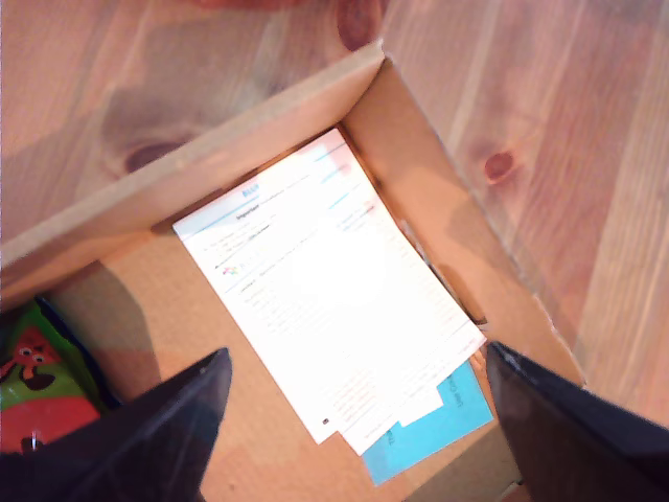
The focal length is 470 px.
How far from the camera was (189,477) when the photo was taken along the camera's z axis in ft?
0.35

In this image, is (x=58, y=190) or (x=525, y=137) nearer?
(x=58, y=190)

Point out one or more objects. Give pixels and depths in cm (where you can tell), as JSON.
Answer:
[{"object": "box", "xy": [209, 158]}, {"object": "white printed sheet", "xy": [335, 304], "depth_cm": 19.4}]

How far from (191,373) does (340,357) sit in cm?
9.1

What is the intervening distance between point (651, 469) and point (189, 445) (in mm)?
88

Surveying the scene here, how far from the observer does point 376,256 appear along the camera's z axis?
19.7 cm

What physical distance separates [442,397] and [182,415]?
13.2cm

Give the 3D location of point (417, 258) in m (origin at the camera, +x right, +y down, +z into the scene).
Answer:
(0.032, 0.001, 0.201)

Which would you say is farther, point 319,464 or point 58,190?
point 319,464

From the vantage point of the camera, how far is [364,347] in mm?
197

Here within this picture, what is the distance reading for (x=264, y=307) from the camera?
18.8 cm

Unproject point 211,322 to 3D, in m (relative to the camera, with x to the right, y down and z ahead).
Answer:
(-0.051, 0.026, 0.184)

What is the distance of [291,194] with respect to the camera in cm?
18.9

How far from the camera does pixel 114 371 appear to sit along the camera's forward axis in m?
0.18

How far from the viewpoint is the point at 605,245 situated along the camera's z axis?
0.22 meters

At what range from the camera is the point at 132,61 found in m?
0.18

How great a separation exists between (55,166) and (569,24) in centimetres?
22.2
